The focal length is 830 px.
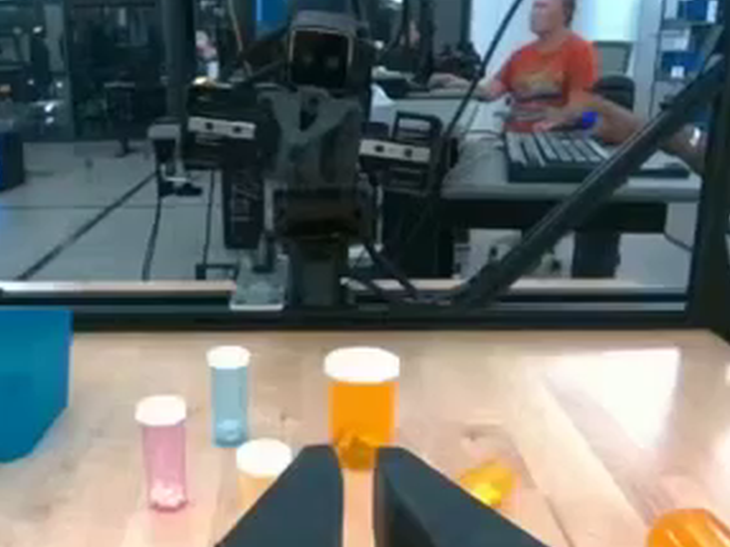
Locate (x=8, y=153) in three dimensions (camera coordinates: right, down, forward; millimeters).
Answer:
(-2324, -779, 5230)

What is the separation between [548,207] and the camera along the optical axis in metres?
1.133

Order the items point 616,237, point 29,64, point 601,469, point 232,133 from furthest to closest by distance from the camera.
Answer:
point 29,64
point 616,237
point 232,133
point 601,469

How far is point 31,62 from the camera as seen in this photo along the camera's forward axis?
5097 millimetres

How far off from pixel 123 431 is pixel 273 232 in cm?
27.2

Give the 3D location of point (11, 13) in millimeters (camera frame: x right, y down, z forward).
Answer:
(-2183, -1595, 5003)

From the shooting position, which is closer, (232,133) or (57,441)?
(57,441)

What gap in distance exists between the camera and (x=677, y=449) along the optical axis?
1.778 feet

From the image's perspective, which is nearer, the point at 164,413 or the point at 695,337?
the point at 164,413

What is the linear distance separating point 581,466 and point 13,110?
210.82 inches

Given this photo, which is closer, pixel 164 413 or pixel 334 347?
pixel 164 413

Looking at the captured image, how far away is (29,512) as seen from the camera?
437mm

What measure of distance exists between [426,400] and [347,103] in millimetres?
219

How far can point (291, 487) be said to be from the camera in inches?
3.55

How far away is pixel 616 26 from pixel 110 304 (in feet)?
14.700

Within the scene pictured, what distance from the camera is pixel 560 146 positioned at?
1298mm

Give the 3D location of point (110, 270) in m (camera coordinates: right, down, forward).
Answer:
(-1.224, -0.011, 3.863)

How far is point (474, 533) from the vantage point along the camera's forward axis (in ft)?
0.257

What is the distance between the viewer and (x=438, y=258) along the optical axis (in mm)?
1163

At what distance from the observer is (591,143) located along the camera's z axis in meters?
1.342

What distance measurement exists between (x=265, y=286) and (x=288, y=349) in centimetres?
12.8

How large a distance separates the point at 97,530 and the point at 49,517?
32 millimetres

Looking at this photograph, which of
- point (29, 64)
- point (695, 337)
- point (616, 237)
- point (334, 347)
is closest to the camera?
point (334, 347)
